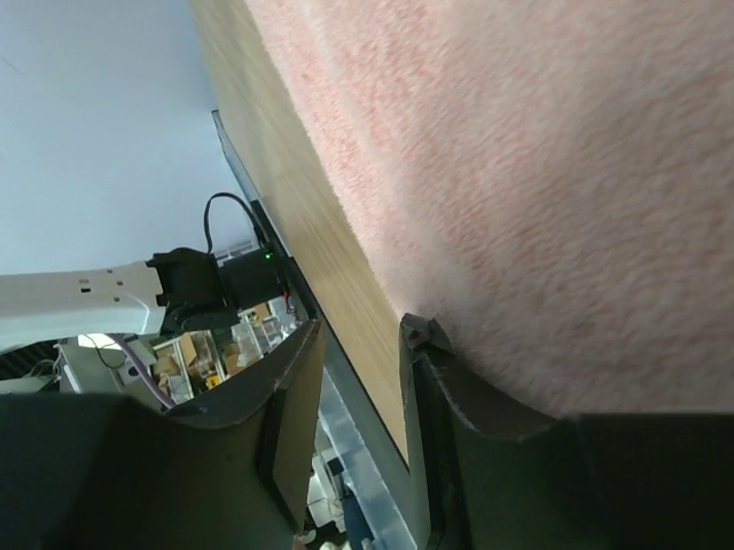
the depth at point [60, 494]?
A. 6.6 cm
B. 3.0 cm
Answer: B
does point [224, 395] sit further than 3.5 cm away from the lens
A. Yes
B. No
Answer: A
Estimate how far from the lens point [249, 529] is.
A. 32.1 cm
B. 14.9 cm
C. 3.2 cm
D. 7.0 cm
Answer: D
I'm wondering how far point [224, 395] is from point [60, 494].
A. 5.4 cm
B. 11.5 cm
Answer: A
From the camera's point of view, is point [217, 163] or point [30, 169] farther away?
A. point [30, 169]
B. point [217, 163]
Answer: B
How far from the camera would you say point [24, 198] is?
A. 30.7 cm
B. 6.9 cm
C. 64.8 cm
D. 14.6 cm
Answer: C
How far away from the viewer does point [22, 237] sit?
A. 68.3 cm
B. 144.2 cm
Answer: A
